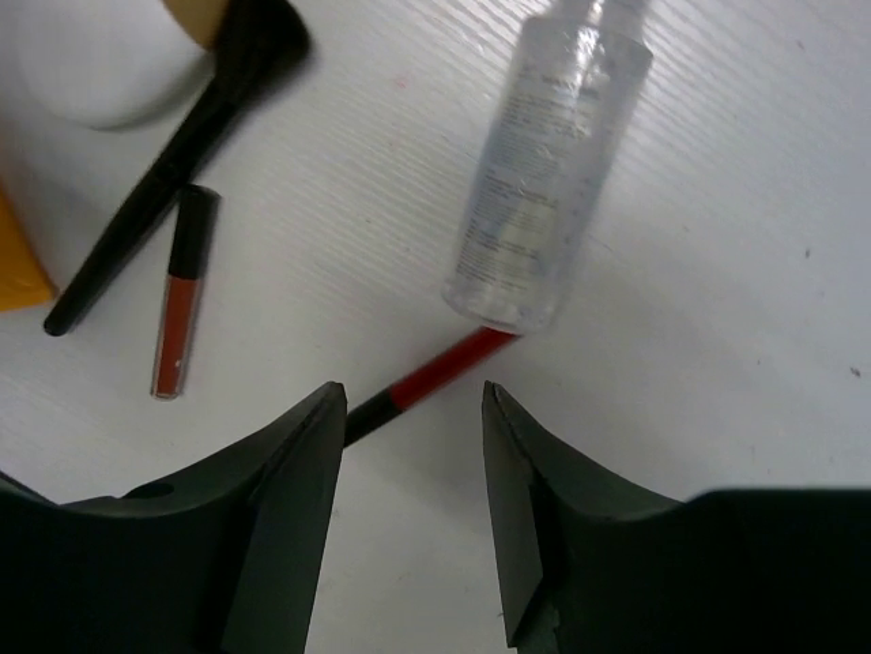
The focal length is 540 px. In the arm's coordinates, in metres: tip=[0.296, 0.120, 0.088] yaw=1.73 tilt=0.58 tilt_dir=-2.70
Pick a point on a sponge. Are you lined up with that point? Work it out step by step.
Sponge: pixel (25, 286)
Where the gripper would land: (456, 314)
Gap right in the picture ~ -0.207 m
Gap up in the picture ~ 0.003 m
Picture right, in the arm's axes = (cos(yaw), sin(yaw)) = (cos(1.73), sin(1.73)) = (-0.159, 0.987)
Picture up, in the arm's axes = (-sin(yaw), cos(yaw)) = (-0.987, -0.159)
Move = gap right * picture right + gap up * picture up = -0.207 * (-0.159, 0.987) + 0.003 * (-0.987, -0.159) = (0.030, -0.205) m
Goal = tip + move = (0.296, 0.120) + (0.030, -0.205) = (0.326, -0.085) m
Distance to move = sqrt(0.030**2 + (-0.205)**2) = 0.207 m
Lined up (within 0.02 m)? 0.207 >= 0.02, so no
